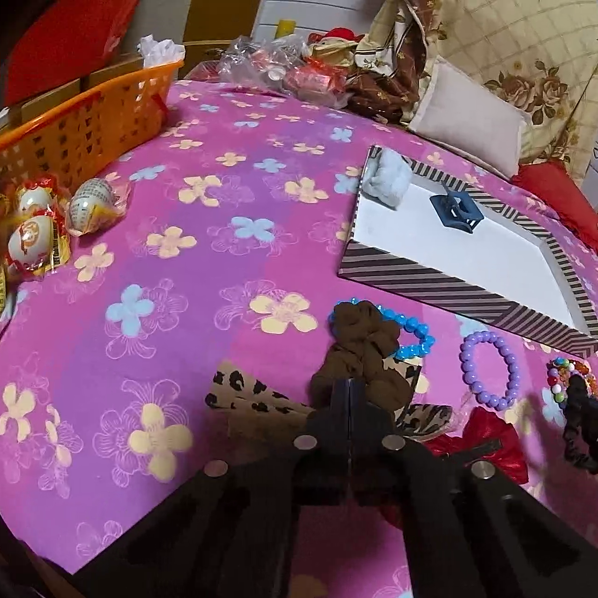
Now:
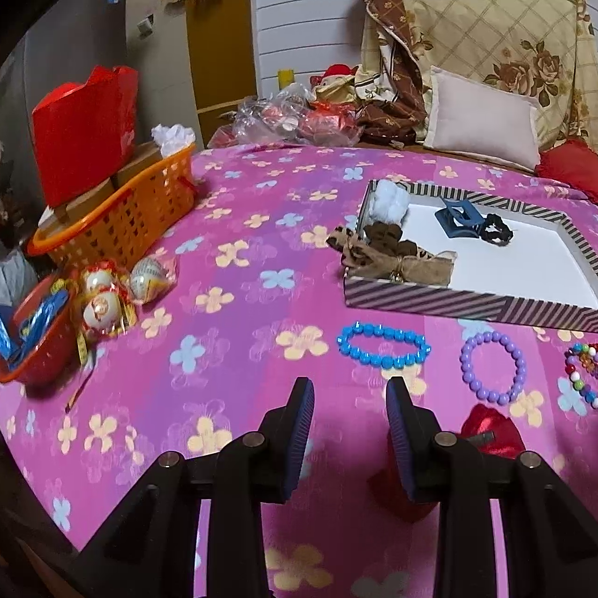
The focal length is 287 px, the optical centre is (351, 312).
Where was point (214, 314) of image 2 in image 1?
[169, 261]
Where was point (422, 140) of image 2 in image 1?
[406, 122]
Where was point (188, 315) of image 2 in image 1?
[135, 257]
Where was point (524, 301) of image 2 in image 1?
[525, 307]
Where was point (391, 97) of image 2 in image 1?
[388, 73]
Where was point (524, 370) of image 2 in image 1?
[518, 377]
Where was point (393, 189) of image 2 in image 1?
[400, 161]
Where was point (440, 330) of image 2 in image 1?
[439, 322]
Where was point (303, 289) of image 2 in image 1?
[284, 246]
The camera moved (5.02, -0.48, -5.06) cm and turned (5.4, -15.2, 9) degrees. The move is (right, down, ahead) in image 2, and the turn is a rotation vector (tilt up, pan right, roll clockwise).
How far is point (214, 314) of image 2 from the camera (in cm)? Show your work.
In image 1: (169, 261)
Lens distortion: too large to triangulate
Depth by eye ~ 26.7 cm
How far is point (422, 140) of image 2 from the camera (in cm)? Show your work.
In image 1: (406, 122)
Lens distortion: too large to triangulate
Depth by eye ~ 77.9 cm
